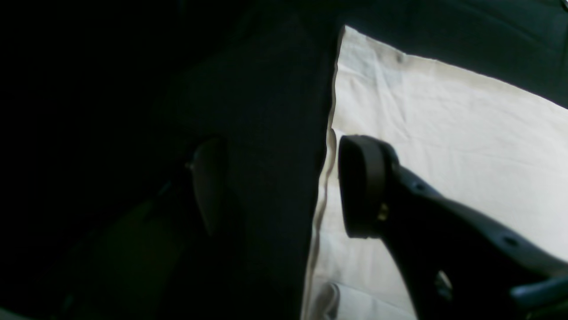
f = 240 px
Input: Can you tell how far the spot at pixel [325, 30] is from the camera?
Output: 252mm
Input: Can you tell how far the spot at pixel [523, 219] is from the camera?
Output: 262mm
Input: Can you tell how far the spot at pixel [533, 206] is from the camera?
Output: 267mm
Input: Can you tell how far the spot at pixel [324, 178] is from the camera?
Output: 228mm
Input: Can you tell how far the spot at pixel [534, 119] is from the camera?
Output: 289mm
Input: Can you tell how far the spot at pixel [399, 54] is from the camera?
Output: 265mm
